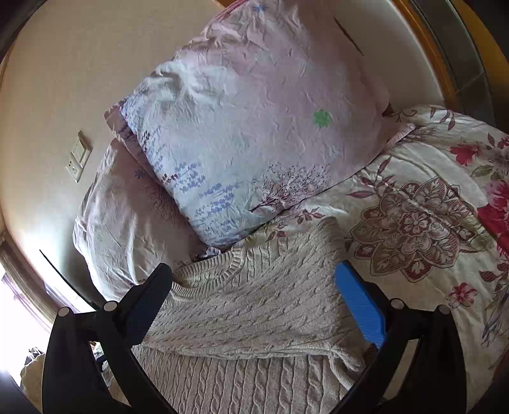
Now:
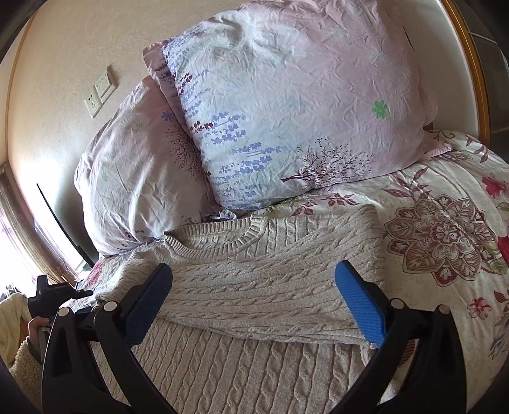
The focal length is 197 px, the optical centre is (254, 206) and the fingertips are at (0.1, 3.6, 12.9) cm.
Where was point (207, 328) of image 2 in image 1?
[206, 355]
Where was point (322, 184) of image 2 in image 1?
[289, 204]
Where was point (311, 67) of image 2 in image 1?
[244, 101]
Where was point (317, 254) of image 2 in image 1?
[285, 276]
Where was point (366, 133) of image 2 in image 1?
[314, 147]
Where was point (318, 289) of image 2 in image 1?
[288, 308]
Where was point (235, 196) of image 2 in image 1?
[215, 233]
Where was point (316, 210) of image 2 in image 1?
[287, 231]
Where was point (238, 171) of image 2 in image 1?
[210, 212]
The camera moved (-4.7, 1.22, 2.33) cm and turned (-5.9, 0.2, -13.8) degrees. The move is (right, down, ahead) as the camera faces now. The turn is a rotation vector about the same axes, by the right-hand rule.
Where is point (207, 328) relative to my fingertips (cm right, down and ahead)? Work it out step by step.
In image 1: (206, 355)
Lens distortion: too large to triangulate
Depth by eye: about 17.6 cm
Right of the camera: about -4.9 cm
Down from the camera: about 12.9 cm
From the fingertips = (right, down, depth) - fingertips = (-4.9, 12.9, 17.6) - (0.1, 3.6, 12.9) = (-5.0, 9.3, 4.7) cm
Between the fingers? no
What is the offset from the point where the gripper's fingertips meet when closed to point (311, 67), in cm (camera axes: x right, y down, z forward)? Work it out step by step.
In image 1: (244, 101)
Lens distortion: too large to triangulate
Depth by eye: about 18.5 cm
Right of the camera: about 6.9 cm
Down from the camera: about -16.6 cm
From the fingertips = (right, down, depth) - fingertips = (6.9, -16.6, 18.5) - (0.1, 3.6, 12.9) = (6.8, -20.2, 5.6) cm
Between the fingers? no
